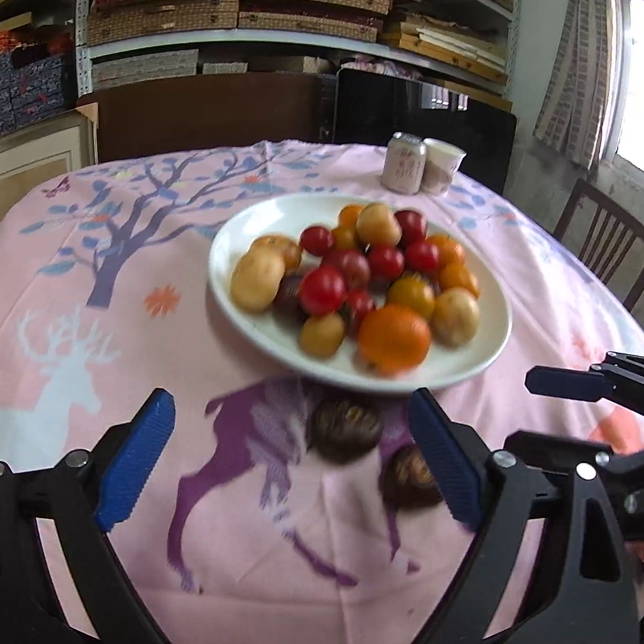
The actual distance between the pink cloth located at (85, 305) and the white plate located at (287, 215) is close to 21.6 cm.
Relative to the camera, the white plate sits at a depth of 32.6 cm.
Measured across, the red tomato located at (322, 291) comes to 2.9 cm.
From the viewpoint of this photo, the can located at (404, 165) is 44.4 cm away.
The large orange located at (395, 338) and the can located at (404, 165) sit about 37.1 cm from each other.
